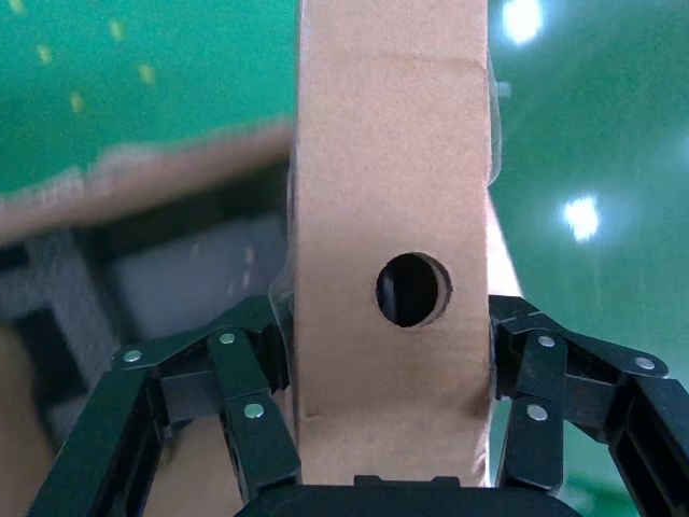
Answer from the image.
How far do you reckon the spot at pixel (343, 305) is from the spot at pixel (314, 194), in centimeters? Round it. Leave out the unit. 3
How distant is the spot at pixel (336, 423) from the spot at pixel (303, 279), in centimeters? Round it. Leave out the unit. 4
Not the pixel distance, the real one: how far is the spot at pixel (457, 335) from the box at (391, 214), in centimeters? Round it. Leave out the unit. 3
